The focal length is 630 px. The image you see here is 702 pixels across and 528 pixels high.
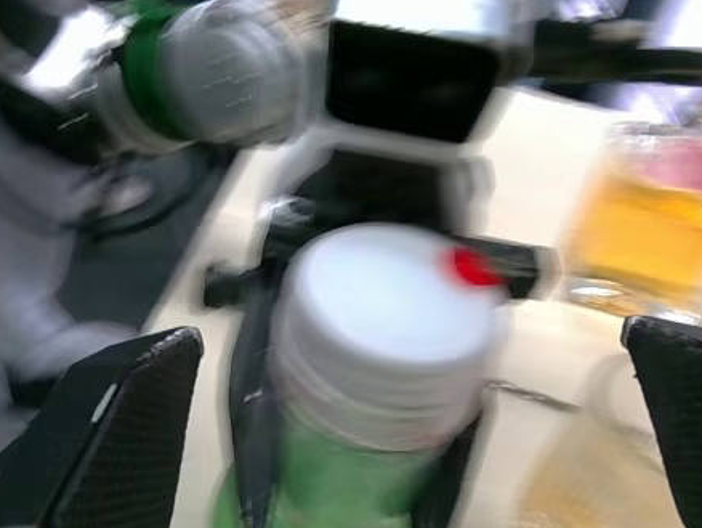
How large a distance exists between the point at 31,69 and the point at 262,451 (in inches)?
10.05

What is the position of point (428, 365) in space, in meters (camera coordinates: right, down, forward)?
(0.011, 0.015, 0.092)

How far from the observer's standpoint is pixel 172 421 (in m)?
0.085

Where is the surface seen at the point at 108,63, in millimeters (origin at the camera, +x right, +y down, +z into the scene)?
(-112, -92, 292)

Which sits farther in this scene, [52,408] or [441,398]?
[441,398]

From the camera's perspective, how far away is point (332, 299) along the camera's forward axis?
0.321ft

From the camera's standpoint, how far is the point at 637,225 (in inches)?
15.87

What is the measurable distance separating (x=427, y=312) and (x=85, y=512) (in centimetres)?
5.8

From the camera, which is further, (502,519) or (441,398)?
(502,519)

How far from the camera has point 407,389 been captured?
0.304 ft

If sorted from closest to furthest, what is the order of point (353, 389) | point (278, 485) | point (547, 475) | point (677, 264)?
point (353, 389)
point (278, 485)
point (547, 475)
point (677, 264)

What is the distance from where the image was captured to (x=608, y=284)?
430mm

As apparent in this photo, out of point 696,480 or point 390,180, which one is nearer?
point 696,480

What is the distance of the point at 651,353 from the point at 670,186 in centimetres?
34.2

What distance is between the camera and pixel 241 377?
0.133 m

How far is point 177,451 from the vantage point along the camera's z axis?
8.7 centimetres

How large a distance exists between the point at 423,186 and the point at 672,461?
0.097 m

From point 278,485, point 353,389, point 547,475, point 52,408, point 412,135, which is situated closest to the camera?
point 52,408

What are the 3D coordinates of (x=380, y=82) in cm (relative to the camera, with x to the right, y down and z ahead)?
(0.7, -4.0, 14.0)

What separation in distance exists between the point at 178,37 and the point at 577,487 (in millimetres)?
252

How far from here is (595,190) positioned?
41.9cm

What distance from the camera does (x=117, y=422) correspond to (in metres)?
0.067

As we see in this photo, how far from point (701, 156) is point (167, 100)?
32.0 centimetres
